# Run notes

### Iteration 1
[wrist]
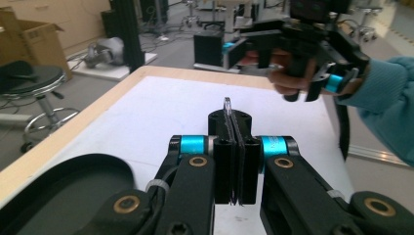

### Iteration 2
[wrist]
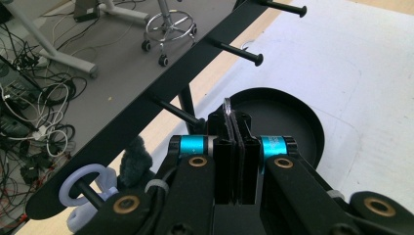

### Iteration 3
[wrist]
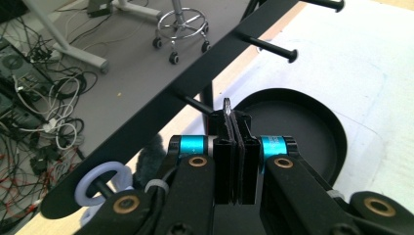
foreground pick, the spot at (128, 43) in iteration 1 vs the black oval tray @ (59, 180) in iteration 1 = black oval tray @ (59, 180) in iteration 1
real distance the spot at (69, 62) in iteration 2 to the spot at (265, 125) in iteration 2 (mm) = 1518
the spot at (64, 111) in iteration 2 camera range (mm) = 1242
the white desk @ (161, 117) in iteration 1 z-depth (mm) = 475
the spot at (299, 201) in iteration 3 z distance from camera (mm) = 54
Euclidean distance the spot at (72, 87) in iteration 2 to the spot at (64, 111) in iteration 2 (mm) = 183
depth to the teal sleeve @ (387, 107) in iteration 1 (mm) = 311
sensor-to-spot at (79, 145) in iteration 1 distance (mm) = 404
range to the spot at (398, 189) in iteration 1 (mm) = 1118
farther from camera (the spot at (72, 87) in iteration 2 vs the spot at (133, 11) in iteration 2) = spot at (133, 11) in iteration 2
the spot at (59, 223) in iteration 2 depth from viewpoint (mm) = 301
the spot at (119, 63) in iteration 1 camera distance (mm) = 2262
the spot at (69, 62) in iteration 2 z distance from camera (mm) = 1397
